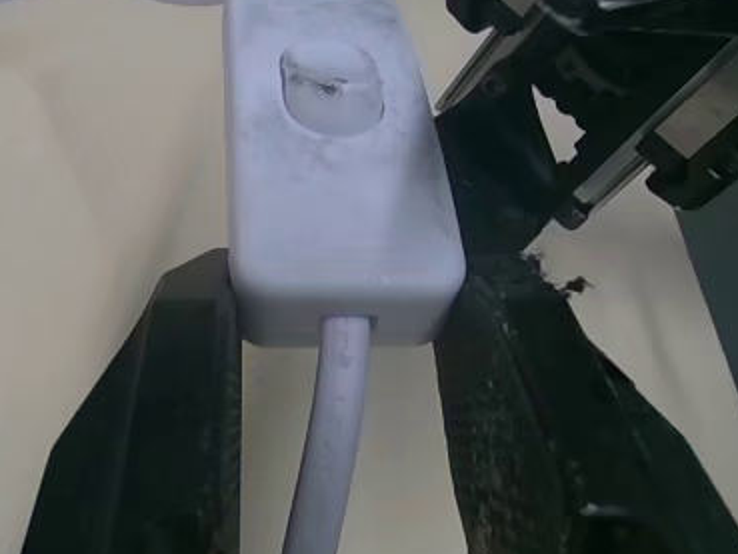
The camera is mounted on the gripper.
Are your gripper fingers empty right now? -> No, they're holding something.
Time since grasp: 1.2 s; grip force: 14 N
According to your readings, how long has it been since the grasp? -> It has been 1.2 s since the grasp.
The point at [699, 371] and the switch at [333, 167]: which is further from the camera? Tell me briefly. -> The point at [699, 371].
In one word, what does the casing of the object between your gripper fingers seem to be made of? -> Plastic
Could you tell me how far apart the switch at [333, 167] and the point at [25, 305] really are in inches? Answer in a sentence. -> It's about 7.5 inches.
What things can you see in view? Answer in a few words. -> White switch-like device, cord, black gripper fingers, dark mechanical part, pale surface
